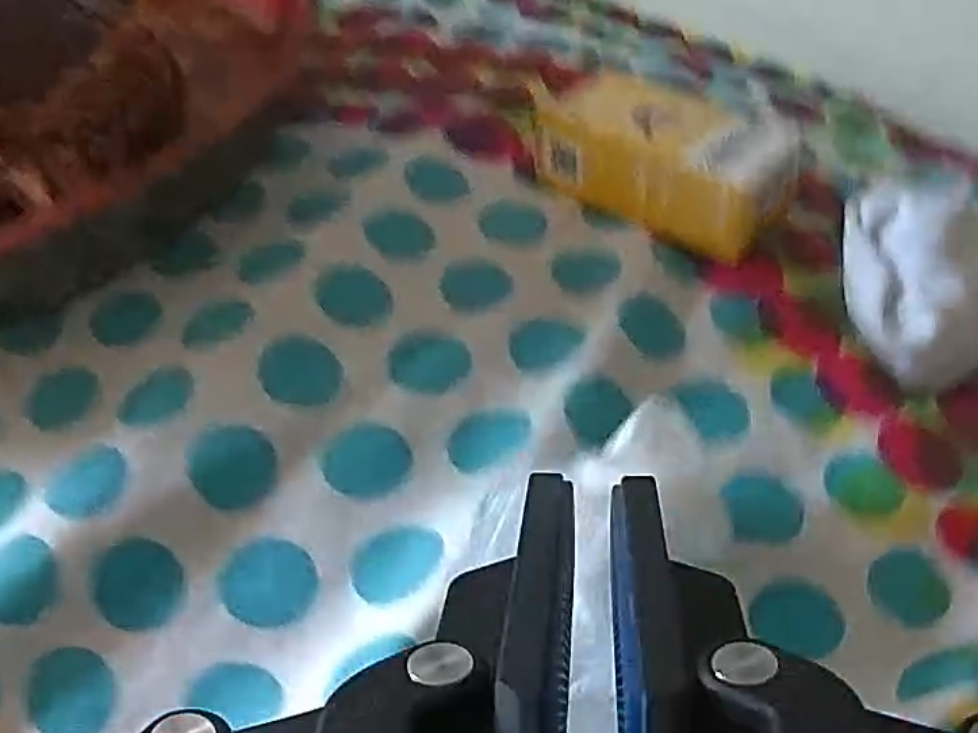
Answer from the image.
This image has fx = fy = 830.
For the log: distance between the red round tray @ <12, 269> and the yellow box @ <636, 148>? A rough figure will do.
Answer:
approximately 21 cm
What is the real-world size of the yellow box @ <636, 148> at its longest? A rough figure will do.
Answer:
approximately 9 cm
